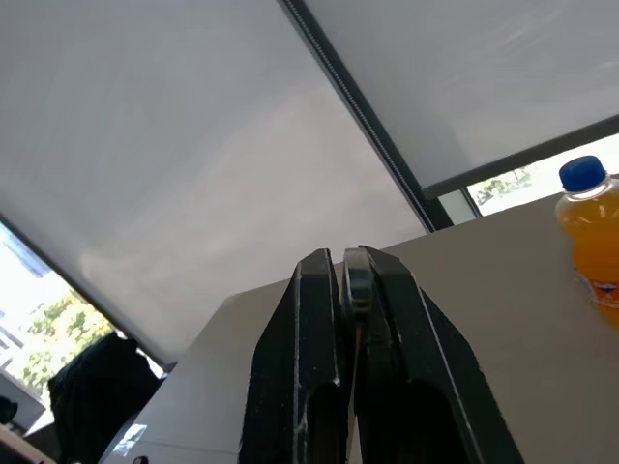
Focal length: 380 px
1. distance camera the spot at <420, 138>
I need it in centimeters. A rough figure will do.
Looks like 75 cm.
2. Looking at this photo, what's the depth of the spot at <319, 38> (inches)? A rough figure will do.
The depth is 28 in.
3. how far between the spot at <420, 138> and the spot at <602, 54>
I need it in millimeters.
Just about 298 mm.
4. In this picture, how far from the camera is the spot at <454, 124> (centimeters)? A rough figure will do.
It's about 70 cm away.
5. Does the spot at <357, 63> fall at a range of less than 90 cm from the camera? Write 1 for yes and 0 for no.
1
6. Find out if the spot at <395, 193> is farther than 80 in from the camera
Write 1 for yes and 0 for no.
0
